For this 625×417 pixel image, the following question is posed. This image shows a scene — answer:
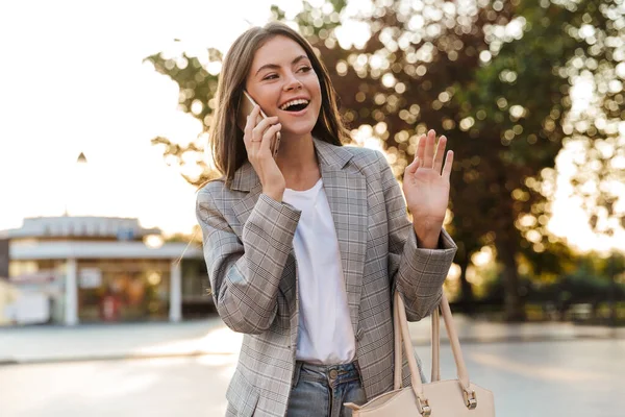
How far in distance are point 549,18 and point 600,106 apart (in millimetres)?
2702

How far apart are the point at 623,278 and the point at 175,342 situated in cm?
2505

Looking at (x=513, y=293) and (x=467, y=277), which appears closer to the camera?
(x=513, y=293)

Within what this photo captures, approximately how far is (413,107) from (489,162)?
3.05 meters

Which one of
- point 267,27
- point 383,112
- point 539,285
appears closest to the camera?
point 267,27

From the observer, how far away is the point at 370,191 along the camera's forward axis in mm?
2447

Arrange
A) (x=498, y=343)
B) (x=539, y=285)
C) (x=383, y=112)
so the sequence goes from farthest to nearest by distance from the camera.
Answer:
(x=539, y=285) → (x=383, y=112) → (x=498, y=343)

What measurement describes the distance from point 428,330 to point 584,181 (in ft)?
26.8

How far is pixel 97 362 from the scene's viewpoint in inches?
743

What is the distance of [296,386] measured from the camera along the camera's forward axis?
2.25 meters

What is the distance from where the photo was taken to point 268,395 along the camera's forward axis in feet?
7.37

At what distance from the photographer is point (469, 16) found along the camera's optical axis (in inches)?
1095

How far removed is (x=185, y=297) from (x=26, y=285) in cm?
728

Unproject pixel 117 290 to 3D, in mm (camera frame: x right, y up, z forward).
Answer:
(-8427, -3528, 38219)

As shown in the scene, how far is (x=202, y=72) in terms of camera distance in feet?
77.3

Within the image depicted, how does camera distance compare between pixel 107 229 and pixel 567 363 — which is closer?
pixel 567 363

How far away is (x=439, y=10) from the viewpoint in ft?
90.3

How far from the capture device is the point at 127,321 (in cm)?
3809

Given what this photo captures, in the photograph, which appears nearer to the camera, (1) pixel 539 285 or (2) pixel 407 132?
(2) pixel 407 132

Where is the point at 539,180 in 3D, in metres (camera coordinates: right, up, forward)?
(7.62, 0.93, 29.78)

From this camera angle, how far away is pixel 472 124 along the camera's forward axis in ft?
79.8

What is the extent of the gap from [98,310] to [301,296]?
36.8 metres

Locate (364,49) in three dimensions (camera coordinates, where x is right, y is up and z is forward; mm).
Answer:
(1545, 4761, 26547)
